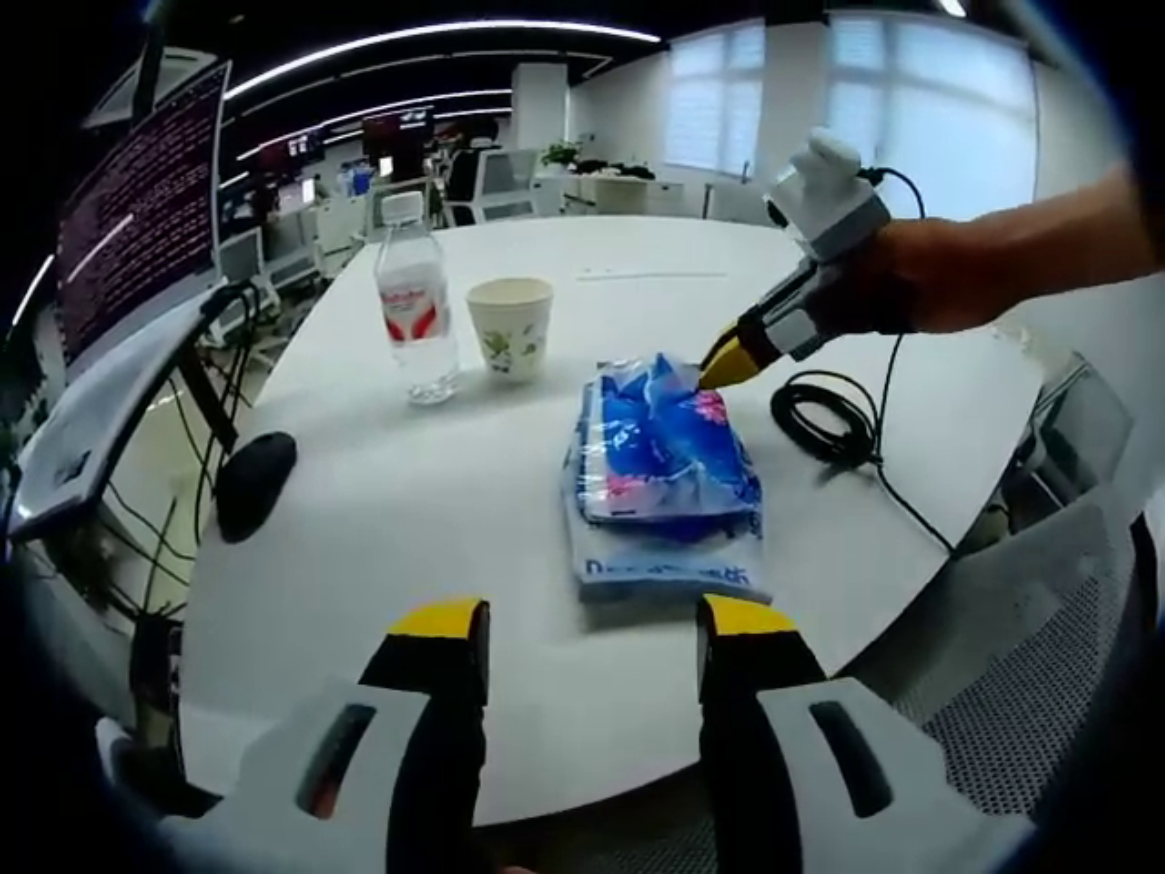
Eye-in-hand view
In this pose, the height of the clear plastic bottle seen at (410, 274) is 16.4 cm.
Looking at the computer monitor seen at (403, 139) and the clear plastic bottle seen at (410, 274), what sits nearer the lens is the clear plastic bottle.
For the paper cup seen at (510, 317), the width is 5.9 cm.
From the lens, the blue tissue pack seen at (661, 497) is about 21.0 cm away.
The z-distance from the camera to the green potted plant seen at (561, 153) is 295.6 cm.
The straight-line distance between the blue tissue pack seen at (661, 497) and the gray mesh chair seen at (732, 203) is 174.8 cm.
